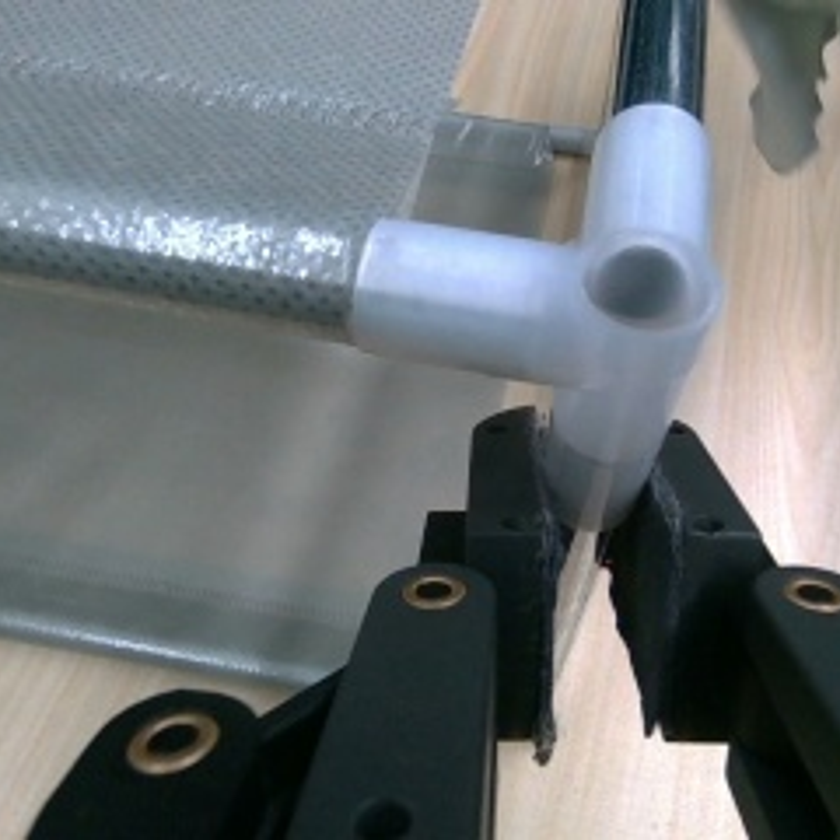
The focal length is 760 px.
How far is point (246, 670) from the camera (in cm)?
23.3
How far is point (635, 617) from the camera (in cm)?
8.9
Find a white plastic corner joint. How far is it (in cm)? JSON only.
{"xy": [579, 316], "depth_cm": 6.6}
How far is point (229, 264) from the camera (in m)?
0.07
